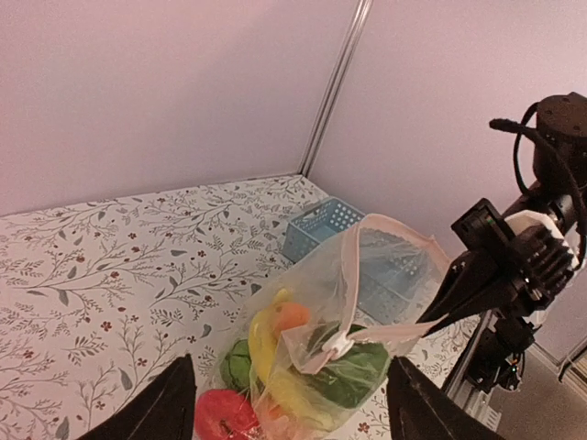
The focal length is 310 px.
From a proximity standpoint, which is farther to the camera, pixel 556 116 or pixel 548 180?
pixel 548 180

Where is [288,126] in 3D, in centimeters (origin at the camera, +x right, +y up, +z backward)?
(-0.6, 26.8, -90.4)

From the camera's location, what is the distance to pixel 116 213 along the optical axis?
0.586m

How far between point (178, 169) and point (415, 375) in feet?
2.408

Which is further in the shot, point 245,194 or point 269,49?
point 245,194

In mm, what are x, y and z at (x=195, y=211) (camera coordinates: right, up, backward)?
(-213, 11, -681)

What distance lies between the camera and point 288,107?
2.822 feet

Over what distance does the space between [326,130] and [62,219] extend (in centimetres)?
79.9

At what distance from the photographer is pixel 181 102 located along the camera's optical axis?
626 millimetres

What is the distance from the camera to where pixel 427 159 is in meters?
0.778

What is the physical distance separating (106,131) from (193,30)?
0.883 ft

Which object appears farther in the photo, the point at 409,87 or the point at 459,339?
the point at 409,87

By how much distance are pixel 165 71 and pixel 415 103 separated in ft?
2.069

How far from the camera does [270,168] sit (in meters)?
0.956

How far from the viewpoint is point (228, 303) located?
19.60 inches

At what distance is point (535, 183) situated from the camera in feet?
0.704

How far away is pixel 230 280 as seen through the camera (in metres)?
0.544

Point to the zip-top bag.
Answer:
(385, 275)
